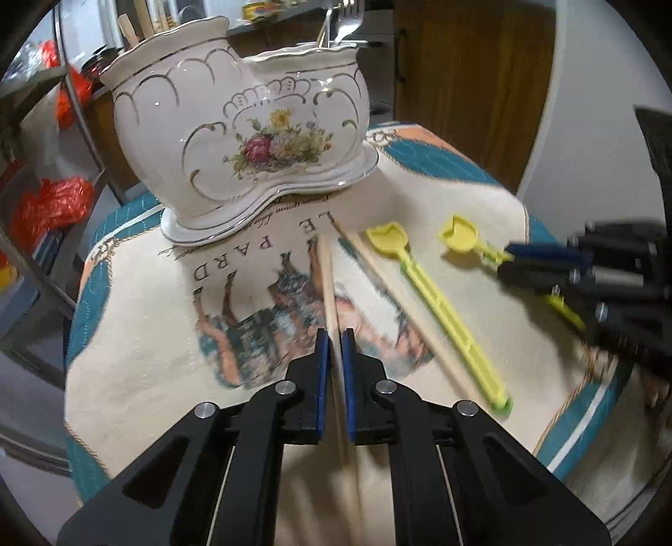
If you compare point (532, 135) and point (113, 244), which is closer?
point (113, 244)

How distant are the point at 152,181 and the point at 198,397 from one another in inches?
4.94

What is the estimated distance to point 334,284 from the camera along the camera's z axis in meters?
0.150

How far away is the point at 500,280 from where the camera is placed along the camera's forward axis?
0.141 meters

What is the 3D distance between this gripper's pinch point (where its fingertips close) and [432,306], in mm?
56

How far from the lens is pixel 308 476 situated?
0.292 feet

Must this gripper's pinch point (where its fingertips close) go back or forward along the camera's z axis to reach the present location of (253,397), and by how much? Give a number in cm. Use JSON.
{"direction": "back", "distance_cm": 5.9}

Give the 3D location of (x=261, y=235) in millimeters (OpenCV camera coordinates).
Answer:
(-51, -29, 181)

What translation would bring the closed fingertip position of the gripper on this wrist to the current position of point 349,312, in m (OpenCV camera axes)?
(0.009, -0.015, 0.008)

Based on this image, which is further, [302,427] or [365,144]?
[365,144]

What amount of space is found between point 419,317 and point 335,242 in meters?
0.074

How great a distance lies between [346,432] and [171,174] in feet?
0.521

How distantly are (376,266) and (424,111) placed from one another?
531 millimetres

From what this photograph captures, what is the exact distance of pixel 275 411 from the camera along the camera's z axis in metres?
0.067

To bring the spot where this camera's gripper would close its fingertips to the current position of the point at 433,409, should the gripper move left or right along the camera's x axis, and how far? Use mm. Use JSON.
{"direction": "right", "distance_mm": 33}

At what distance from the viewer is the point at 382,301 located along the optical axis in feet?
0.464

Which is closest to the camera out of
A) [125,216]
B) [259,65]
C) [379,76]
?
[259,65]

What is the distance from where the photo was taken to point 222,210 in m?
0.156

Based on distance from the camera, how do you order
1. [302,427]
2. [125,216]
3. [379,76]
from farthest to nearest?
[379,76], [125,216], [302,427]

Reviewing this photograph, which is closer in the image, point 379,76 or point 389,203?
point 389,203

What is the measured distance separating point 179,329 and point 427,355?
144mm

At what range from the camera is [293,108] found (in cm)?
12.6

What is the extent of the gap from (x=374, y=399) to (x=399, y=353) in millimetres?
50

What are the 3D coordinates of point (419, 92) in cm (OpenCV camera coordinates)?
(19.8, -42.2, 46.2)

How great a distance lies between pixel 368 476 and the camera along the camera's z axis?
0.087m

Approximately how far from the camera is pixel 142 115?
0.084 m

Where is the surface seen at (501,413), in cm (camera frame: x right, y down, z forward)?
(8.3, 6.8, 9.4)
